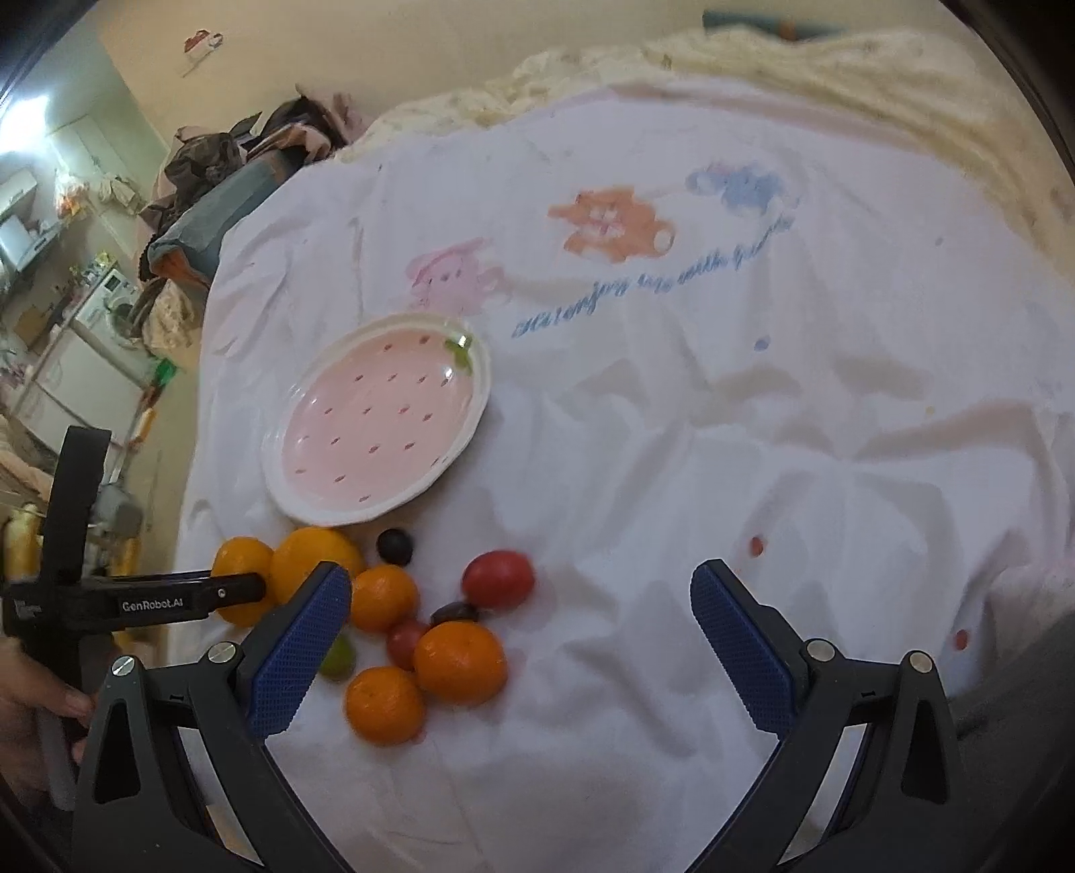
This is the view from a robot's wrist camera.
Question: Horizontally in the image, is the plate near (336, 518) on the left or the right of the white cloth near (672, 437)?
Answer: left

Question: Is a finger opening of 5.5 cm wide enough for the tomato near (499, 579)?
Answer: yep

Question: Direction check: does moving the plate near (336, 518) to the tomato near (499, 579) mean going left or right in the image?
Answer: right

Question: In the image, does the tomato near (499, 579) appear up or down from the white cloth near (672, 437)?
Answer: down

